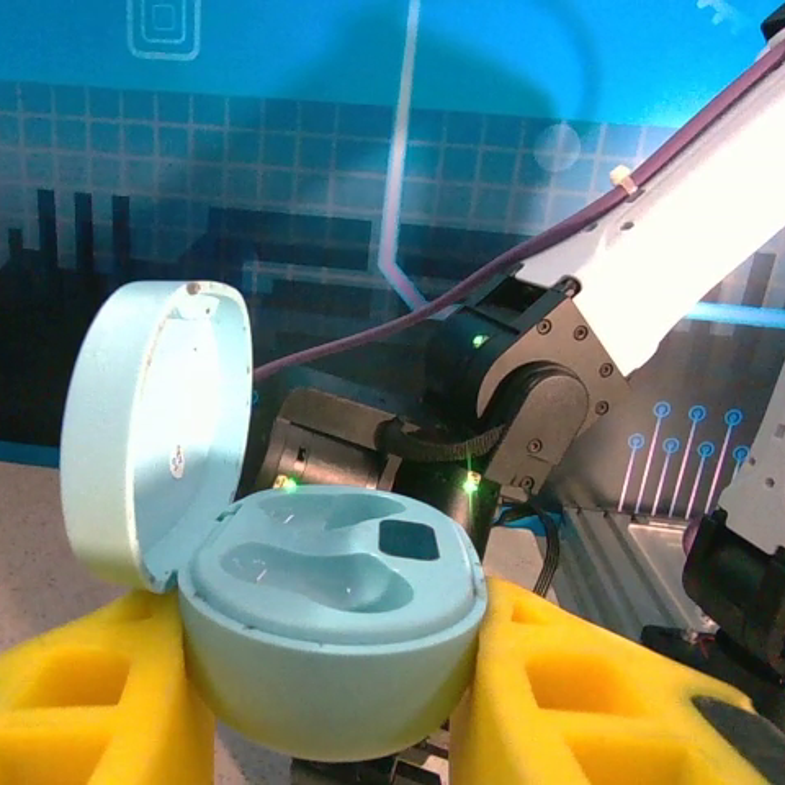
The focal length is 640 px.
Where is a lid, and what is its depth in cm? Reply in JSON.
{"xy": [156, 409], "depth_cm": 8.8}
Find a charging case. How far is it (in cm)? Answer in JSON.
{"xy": [331, 661], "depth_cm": 6.4}
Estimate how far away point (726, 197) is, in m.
0.265
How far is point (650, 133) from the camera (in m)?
0.599
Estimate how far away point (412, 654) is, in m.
0.065
